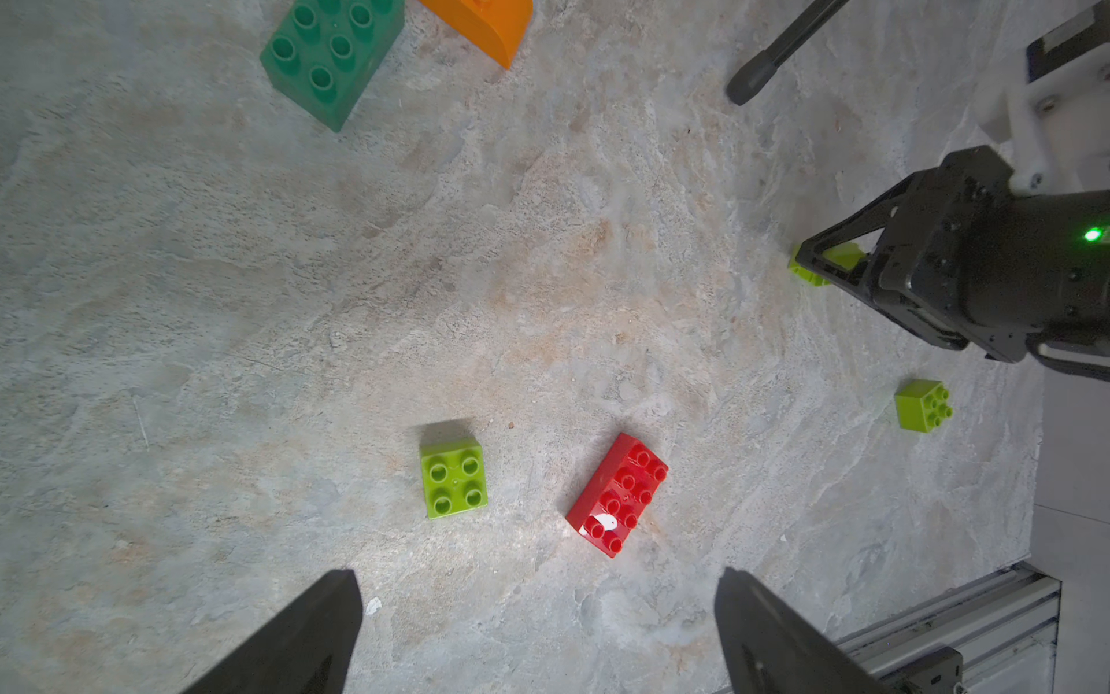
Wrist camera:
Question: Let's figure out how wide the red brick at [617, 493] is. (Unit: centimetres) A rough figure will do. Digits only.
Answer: 4

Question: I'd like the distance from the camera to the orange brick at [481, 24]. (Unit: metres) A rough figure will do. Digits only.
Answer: 0.19

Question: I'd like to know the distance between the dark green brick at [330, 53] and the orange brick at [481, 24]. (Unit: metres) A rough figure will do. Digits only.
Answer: 0.07

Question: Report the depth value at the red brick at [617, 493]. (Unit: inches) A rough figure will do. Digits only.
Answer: 9

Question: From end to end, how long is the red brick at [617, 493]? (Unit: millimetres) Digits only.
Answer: 60

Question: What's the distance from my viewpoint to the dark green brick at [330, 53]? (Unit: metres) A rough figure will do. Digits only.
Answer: 0.17

